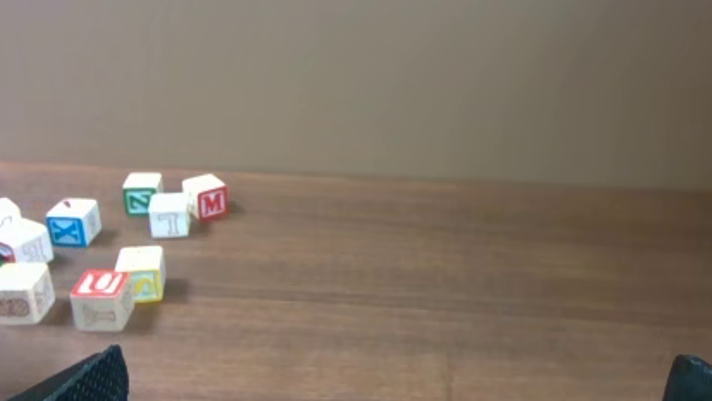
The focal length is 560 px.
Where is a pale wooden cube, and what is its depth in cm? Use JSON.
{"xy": [19, 296], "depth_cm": 36.9}
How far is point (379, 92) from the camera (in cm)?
60.9
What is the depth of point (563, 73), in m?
0.611
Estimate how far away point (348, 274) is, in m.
0.464
